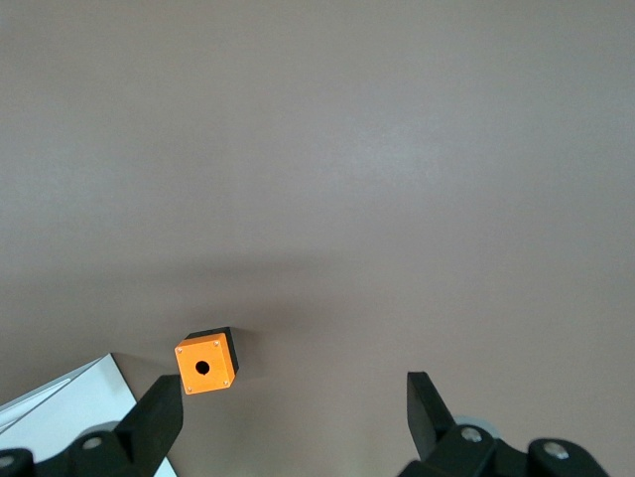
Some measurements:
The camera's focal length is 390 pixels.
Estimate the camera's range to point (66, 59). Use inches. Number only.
23.6

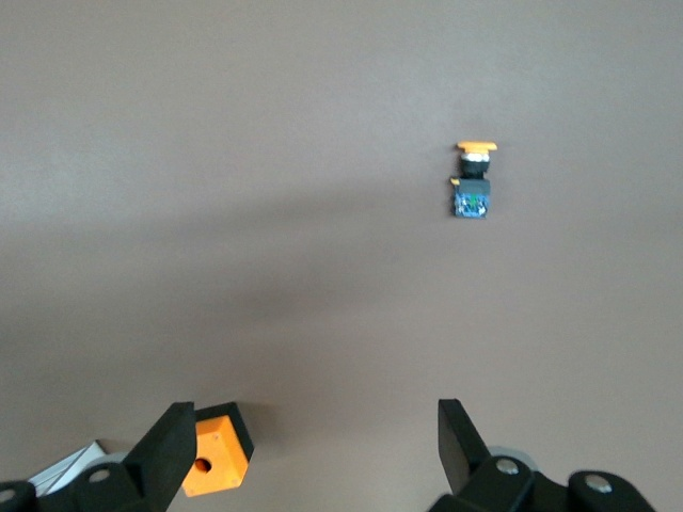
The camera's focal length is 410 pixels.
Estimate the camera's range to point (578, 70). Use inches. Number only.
16.4

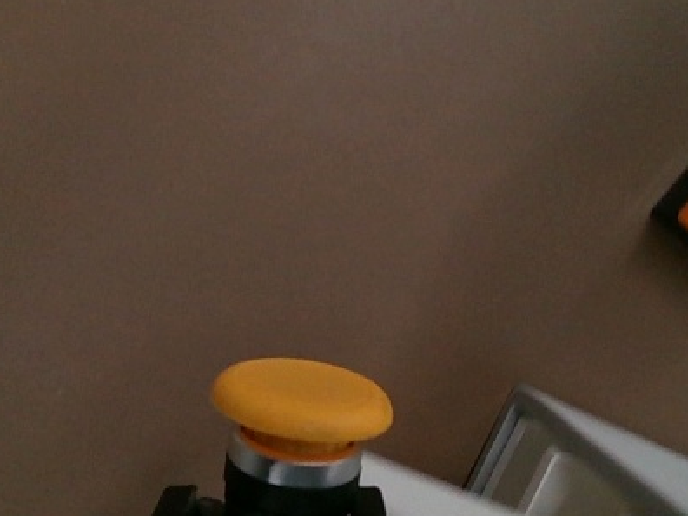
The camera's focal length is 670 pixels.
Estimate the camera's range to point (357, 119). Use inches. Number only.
16.5

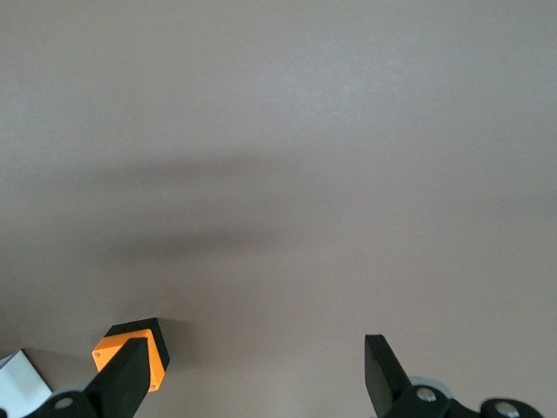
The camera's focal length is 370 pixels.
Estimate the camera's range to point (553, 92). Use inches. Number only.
18.9

